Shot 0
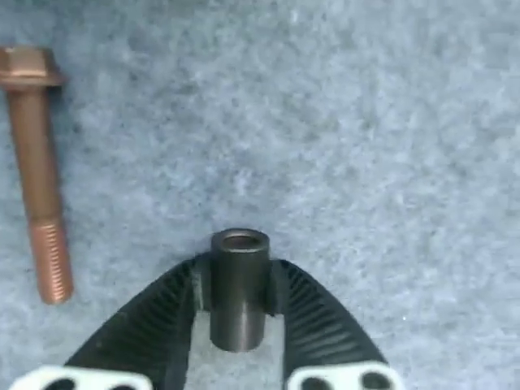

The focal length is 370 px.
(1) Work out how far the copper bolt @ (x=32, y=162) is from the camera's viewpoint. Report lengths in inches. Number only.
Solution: 4.0
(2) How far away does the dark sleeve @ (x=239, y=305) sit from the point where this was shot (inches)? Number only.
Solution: 4.2
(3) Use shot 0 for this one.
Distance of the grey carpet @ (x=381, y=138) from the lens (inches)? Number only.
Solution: 4.4
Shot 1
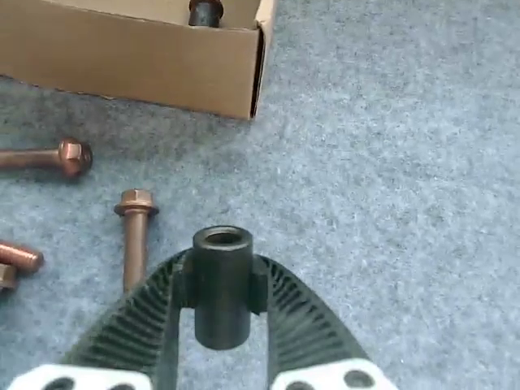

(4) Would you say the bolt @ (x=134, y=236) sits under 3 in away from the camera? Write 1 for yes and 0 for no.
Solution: 0
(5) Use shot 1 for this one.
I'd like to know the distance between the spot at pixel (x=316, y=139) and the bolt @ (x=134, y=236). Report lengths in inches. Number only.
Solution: 4.3
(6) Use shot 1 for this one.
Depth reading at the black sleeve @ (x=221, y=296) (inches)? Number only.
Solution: 4.4
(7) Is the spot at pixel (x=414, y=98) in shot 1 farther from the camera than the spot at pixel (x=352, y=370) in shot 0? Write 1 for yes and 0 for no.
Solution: 1
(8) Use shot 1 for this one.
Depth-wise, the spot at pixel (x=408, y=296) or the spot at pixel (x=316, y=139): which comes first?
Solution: spot at pixel (x=408, y=296)
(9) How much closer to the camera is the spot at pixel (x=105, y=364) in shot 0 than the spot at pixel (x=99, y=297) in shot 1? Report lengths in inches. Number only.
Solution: 3.4
